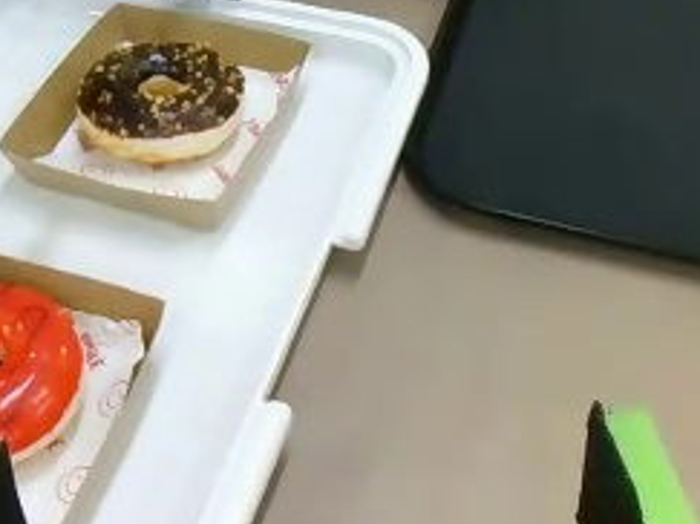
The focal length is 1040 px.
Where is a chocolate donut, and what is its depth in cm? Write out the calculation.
Location: (159, 102)
Opposite edges: (79, 102), (240, 102)
Apparent span = 240 - 79 = 161 px
Actual span ≈ 9.2 cm
Depth = focal length · actual span / apparent span = 1040 · 9.2 / 161 = 59.4 cm
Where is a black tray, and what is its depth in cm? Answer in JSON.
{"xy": [635, 90], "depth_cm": 60.8}
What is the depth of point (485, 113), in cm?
59.9
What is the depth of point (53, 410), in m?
0.433
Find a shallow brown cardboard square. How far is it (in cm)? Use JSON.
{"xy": [252, 47], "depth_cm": 62.2}
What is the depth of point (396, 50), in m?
0.613
